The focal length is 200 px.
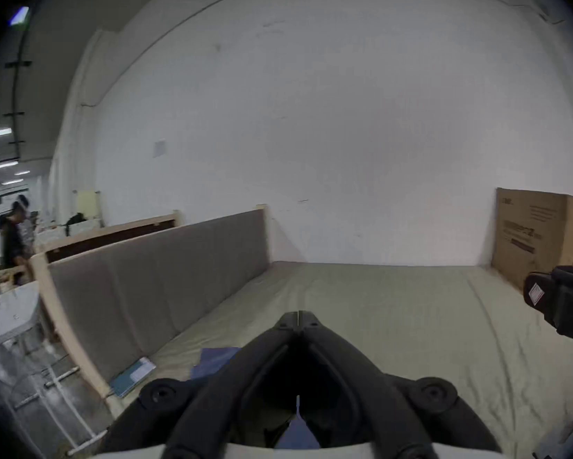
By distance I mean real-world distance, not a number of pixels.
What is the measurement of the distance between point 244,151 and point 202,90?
0.757m

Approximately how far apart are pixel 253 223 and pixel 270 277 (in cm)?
31.7

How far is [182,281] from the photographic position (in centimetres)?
62.4

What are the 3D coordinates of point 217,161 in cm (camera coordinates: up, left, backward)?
(50.0, 51.4, -135.7)

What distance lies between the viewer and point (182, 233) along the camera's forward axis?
0.646 metres

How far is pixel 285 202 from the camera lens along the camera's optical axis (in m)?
1.230

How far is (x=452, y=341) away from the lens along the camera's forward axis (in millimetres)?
390

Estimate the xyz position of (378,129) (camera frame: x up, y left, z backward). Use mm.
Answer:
(566, -513, -943)

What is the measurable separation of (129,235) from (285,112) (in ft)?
4.536

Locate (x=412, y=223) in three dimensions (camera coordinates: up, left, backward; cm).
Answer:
(3.6, -71.4, -97.4)

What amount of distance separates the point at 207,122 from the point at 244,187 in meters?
0.646

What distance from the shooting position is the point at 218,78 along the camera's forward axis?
122.5 cm

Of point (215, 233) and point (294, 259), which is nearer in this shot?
point (215, 233)

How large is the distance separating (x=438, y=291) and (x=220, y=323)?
91.9cm

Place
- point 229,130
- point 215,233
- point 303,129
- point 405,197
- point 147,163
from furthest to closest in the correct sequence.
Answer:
1. point 147,163
2. point 229,130
3. point 303,129
4. point 405,197
5. point 215,233

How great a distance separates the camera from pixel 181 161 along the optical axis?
1.489 m

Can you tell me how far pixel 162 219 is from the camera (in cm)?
142.7

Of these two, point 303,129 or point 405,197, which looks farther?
point 303,129

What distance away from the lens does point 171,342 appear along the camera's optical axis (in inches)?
20.52

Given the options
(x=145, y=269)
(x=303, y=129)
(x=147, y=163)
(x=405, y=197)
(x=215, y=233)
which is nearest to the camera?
(x=145, y=269)

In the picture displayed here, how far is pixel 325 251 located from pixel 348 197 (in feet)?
1.180

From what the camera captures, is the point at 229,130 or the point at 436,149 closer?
the point at 436,149

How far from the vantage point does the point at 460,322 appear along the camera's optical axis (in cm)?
44.8
